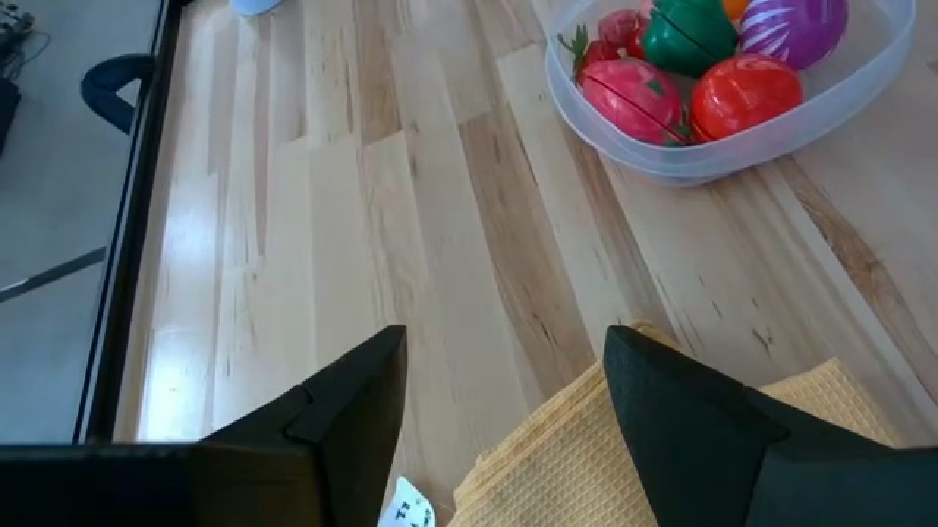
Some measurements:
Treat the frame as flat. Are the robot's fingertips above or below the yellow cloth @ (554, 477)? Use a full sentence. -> In the frame, the robot's fingertips are above the yellow cloth @ (554, 477).
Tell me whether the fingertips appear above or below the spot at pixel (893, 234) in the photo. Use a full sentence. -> The fingertips appear below the spot at pixel (893, 234) in the photo.
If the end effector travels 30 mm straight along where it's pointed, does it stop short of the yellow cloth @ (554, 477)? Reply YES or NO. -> YES
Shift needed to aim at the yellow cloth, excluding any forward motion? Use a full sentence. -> Pointing the fingers straight at the yellow cloth calls for a shift of 27 mm right and 107 mm down.
